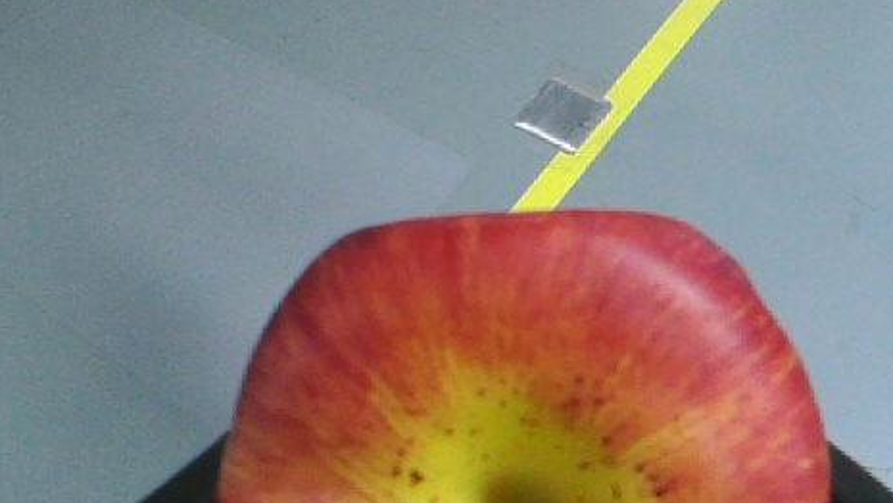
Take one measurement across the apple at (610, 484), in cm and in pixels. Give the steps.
True size ≈ 6.4 cm
Endpoints: (219, 484), (828, 484)
Size in pixels = 828 - 219 = 609 px
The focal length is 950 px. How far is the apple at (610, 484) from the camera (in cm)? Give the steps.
Distance from the camera = focal length × true size / size in pixels = 950 × 6.4 / 609 = 10.0 cm
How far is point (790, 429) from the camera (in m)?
0.102
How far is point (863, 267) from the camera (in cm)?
127.6
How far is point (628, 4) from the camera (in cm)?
158.5
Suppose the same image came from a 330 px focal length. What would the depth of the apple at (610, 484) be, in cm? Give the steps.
Distance from the camera = focal length × true size / size in pixels = 330 × 6.4 / 609 = 3.5 cm
